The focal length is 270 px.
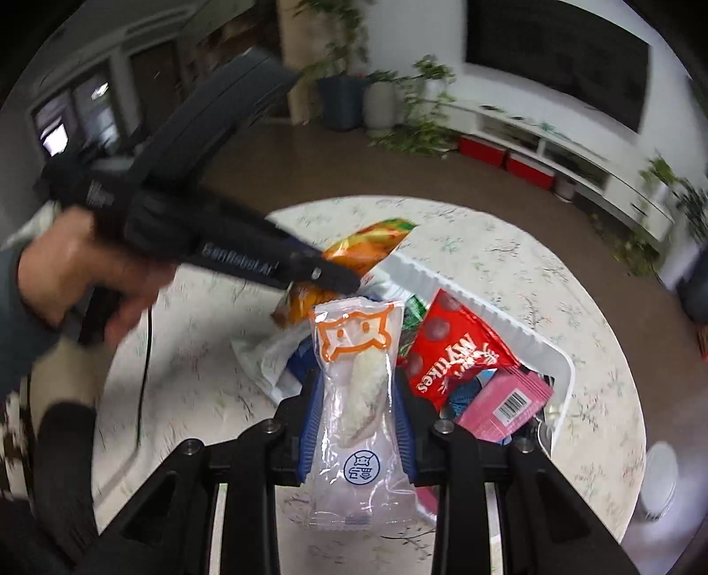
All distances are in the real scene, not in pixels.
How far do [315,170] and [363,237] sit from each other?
5.469 ft

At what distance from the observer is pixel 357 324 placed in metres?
0.126

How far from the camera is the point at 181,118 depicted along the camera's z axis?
6.8 cm

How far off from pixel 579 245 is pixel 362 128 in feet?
6.574

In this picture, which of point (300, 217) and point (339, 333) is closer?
point (339, 333)

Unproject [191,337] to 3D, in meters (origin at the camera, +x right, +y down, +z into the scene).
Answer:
(-0.184, 0.034, 0.269)

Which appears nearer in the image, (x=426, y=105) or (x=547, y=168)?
(x=547, y=168)

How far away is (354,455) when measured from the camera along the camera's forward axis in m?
0.101

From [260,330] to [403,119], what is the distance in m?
2.121

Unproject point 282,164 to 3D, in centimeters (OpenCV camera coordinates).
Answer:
(-50.7, -101.8, 170.7)

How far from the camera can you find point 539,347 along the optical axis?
23.2cm

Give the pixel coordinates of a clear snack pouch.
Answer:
[361, 389]

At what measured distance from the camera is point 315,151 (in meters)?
1.807

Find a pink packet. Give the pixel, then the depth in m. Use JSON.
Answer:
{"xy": [505, 403], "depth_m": 0.143}

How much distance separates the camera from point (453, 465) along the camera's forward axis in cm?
6.1

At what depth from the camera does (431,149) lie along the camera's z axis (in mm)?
1625

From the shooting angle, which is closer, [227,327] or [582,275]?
[227,327]

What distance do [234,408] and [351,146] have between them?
2075 mm

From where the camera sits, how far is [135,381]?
0.760ft
